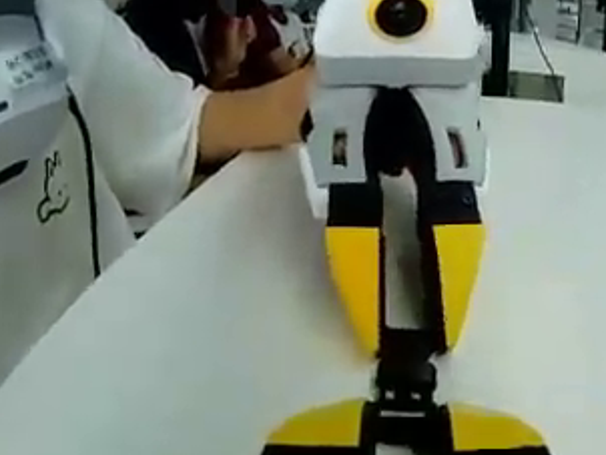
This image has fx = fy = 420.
How far from point [568, 325] is point [516, 437] in metres? -> ~0.090 metres
Say which is more distant from the camera: point [149, 143] or point [352, 17]. -> Point [149, 143]
Please report the distance between the lens and point [516, 437]. (Unit: metres) -> ~0.082 metres
is point [213, 445] closer than 0.06 metres to the camera -> No
If I drew a straight line from point [352, 17] to point [187, 209], how long would it be in metres? -> ~0.178 metres
Please report the distance between the lens and point [568, 325]. (Unit: metres) -> ~0.148 metres
